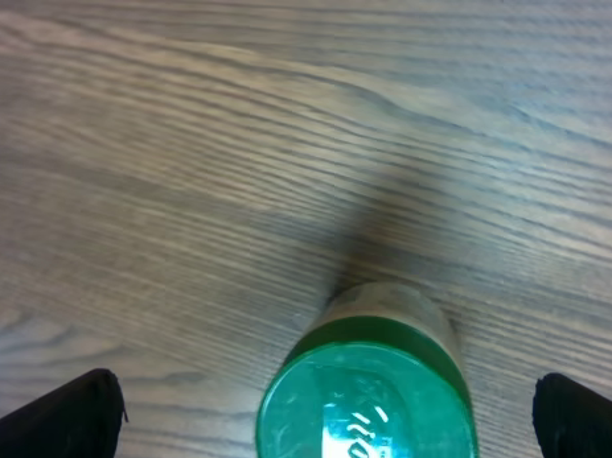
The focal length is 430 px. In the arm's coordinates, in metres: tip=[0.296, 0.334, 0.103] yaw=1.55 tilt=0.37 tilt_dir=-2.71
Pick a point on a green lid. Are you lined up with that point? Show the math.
Green lid: pixel (365, 416)
Going straight down, the gripper lands at: (343, 357)
Offset right in the image ≈ 0.006 m
Offset up in the image ≈ -0.015 m
Image right, in the arm's axes = (cos(yaw), sin(yaw)) = (cos(1.55), sin(1.55)) = (0.021, 1.000)
Image up, in the arm's axes = (-sin(yaw), cos(yaw)) = (-1.000, 0.021)
Move = offset right × image right + offset up × image up = 0.006 × (0.021, 1.000) + (-0.015) × (-1.000, 0.021) = (0.015, 0.006) m
Target = tip + move = (0.296, 0.334) + (0.015, 0.006) = (0.311, 0.340) m
Distance to move = √(0.015² + 0.006²) = 0.016 m
Lined up (within 0.02 m)? 0.016 < 0.02, so yes
